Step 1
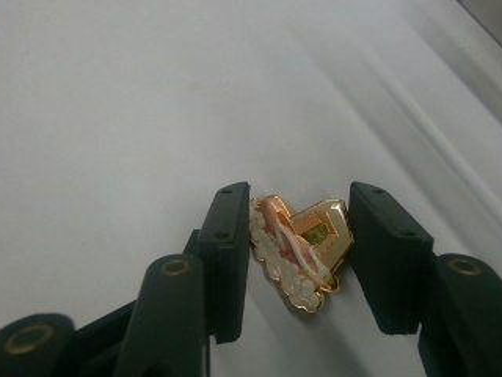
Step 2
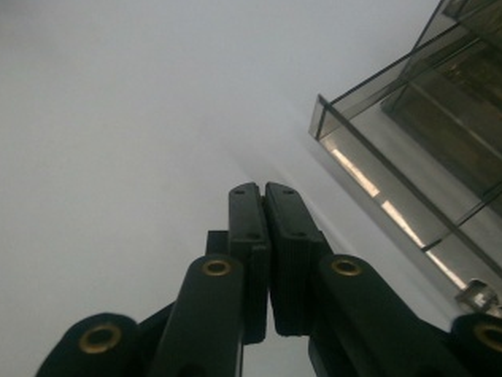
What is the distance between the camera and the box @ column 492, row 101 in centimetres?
17.8 centimetres
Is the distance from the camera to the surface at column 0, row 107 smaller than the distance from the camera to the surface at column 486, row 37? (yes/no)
No
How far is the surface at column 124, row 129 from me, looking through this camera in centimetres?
21.4 centimetres
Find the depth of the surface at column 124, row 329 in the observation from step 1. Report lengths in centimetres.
6.4 centimetres
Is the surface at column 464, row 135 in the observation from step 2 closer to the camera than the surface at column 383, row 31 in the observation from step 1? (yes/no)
No
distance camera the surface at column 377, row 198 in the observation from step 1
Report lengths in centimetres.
8.2 centimetres
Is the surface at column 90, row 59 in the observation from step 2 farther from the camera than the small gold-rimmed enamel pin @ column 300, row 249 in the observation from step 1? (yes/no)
Yes
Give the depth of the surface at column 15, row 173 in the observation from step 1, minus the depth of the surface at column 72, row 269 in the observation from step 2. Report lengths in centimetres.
-5.2 centimetres
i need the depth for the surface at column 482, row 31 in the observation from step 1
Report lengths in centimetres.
12.9 centimetres
